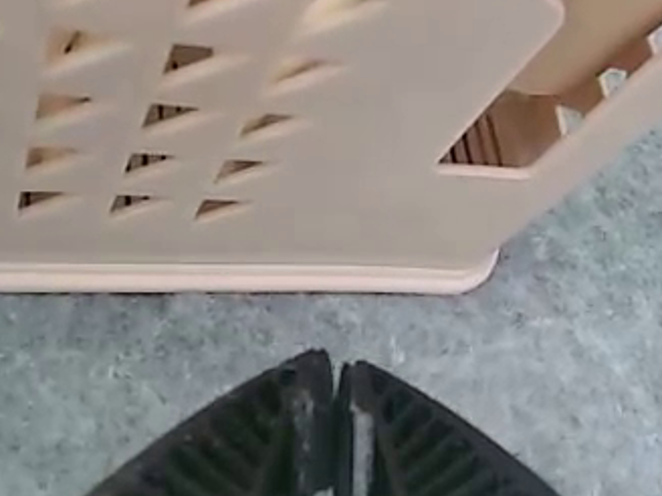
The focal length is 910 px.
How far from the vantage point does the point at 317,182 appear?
0.532 ft

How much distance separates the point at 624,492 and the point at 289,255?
9.7 cm

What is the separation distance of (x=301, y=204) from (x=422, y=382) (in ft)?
0.190

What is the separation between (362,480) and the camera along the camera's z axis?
0.406ft

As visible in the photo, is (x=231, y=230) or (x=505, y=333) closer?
(x=231, y=230)

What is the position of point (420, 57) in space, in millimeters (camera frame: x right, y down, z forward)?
(13, -27, 129)

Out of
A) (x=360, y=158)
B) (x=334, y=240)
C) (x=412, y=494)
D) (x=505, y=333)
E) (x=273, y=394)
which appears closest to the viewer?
(x=412, y=494)

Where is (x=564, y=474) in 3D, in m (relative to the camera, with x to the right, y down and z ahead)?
(0.053, 0.052, 0.207)

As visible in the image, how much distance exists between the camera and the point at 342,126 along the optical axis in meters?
0.145

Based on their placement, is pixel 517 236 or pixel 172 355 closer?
pixel 172 355

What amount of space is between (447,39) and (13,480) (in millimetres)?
111

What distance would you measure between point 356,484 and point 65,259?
8.4 centimetres

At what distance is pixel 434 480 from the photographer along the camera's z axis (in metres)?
0.109

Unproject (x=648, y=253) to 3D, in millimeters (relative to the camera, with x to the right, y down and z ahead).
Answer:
(87, 1, 244)

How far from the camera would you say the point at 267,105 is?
0.136 metres

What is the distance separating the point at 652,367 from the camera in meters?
0.228

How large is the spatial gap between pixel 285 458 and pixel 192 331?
0.079 metres

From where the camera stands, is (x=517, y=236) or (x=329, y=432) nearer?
(x=329, y=432)

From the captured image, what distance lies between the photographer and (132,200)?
165mm

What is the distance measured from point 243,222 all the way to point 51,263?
38 mm

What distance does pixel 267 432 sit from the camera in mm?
118

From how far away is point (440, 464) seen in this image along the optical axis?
112 millimetres

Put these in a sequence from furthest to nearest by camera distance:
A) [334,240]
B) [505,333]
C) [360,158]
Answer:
[505,333], [334,240], [360,158]
